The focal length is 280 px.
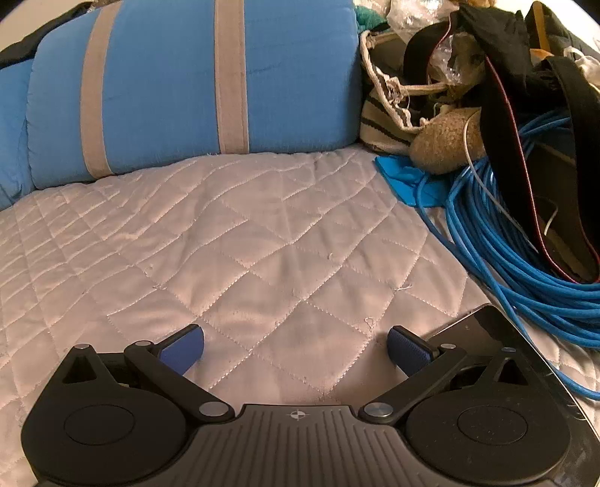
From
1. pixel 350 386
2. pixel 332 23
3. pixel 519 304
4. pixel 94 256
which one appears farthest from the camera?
pixel 332 23

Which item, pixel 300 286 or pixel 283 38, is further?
pixel 283 38

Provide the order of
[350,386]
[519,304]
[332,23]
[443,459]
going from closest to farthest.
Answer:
[443,459]
[350,386]
[519,304]
[332,23]

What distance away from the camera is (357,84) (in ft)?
1.115

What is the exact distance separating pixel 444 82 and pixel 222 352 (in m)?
0.386

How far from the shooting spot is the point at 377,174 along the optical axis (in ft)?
1.059

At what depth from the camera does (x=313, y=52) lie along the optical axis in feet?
1.018

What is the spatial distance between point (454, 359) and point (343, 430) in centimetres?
4.9

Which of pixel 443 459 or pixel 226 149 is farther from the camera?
pixel 226 149

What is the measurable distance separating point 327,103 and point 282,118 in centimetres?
6.7

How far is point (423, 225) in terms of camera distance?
0.791 ft

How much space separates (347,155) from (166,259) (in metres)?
0.274

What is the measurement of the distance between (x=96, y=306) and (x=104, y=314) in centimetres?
1.5

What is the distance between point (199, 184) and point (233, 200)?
0.057m

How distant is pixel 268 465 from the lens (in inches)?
1.59

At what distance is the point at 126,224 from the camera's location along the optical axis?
0.250m

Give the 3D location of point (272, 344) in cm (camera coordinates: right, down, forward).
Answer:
(-1.4, 4.3, 14.2)

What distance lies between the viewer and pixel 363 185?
11.77 inches

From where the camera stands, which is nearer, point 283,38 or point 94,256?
point 94,256

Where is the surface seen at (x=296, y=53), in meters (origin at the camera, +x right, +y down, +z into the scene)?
(-0.002, -0.285, 0.308)

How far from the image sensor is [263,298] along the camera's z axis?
16.9 cm

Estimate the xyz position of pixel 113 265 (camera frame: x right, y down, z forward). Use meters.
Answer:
(-0.154, 0.003, 0.198)

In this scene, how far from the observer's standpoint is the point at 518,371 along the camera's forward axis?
63mm
